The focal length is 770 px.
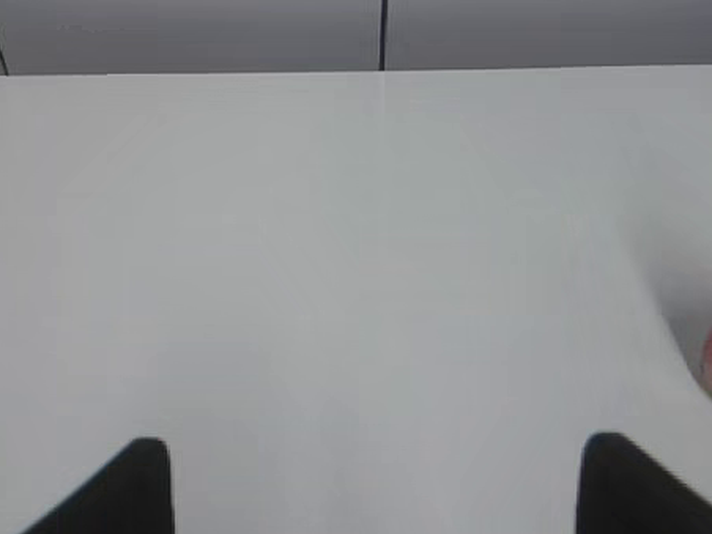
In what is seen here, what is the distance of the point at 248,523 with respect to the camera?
1.291ft

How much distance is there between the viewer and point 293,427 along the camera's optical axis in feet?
1.430

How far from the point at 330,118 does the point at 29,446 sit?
1.197 ft

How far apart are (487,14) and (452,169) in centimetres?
25.2

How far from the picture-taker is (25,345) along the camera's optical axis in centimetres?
48.0

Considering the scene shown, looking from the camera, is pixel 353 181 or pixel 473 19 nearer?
pixel 353 181

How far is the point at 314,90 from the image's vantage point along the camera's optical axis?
70.3 centimetres

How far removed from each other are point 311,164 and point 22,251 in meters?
0.222

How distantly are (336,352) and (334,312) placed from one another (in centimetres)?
3.3

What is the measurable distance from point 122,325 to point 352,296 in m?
0.147

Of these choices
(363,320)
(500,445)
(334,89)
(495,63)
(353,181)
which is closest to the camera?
(500,445)

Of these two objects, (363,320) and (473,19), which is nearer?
(363,320)

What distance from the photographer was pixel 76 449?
42.5 centimetres

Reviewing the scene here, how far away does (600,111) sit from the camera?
680 mm

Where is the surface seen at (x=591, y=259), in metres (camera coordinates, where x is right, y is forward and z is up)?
(0.163, 0.538, 0.005)

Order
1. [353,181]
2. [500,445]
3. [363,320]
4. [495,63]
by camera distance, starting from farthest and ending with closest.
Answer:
[495,63]
[353,181]
[363,320]
[500,445]

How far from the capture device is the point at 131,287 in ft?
1.693

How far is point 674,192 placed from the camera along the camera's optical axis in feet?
1.951

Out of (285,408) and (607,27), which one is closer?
(285,408)

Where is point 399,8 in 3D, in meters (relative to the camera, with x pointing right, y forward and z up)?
(0.043, 0.776, 0.258)

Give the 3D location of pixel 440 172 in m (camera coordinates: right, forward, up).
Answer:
(0.067, 0.612, 0.075)

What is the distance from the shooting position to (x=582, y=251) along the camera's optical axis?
545 millimetres

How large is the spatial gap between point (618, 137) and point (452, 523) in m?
0.389
